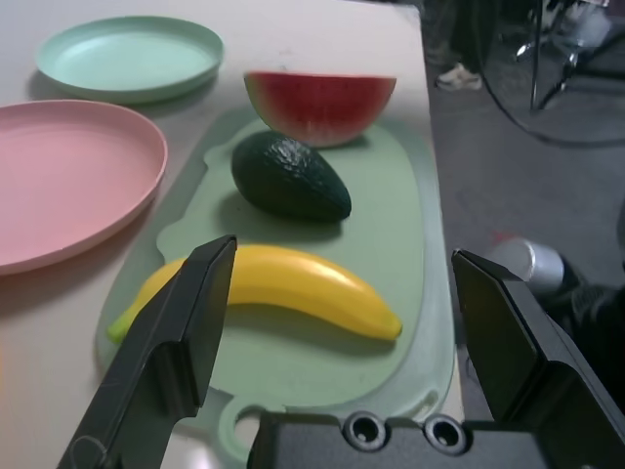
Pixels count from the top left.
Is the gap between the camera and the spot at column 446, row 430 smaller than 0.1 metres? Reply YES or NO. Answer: YES
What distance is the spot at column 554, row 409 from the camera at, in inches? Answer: The camera is 3.2 inches from the spot at column 554, row 409.
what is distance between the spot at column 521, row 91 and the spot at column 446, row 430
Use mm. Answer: I get 2323 millimetres.
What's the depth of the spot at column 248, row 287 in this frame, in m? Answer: Around 0.199 metres.
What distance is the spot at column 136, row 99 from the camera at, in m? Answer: That's 0.344 metres.
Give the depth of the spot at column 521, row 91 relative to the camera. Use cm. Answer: Somewhere near 197.3 centimetres.
